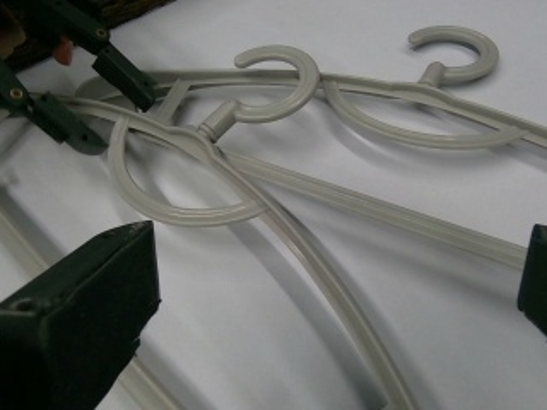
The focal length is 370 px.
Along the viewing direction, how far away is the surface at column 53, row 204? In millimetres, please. 232 millimetres
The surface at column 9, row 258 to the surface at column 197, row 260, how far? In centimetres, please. 10.9 centimetres
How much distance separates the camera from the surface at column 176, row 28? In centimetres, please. 33.4 centimetres
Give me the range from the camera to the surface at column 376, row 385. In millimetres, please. 145 millimetres
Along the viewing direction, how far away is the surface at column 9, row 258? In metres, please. 0.214 metres
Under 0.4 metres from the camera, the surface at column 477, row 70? Yes
